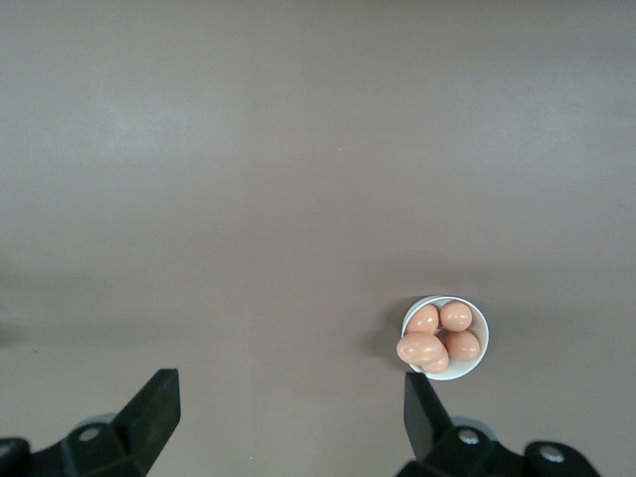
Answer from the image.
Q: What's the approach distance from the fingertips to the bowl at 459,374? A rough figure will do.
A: Roughly 35 cm.
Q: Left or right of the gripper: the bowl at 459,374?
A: Right.
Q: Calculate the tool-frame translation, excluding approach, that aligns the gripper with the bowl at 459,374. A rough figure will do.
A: 21 cm right, then 17 cm down.
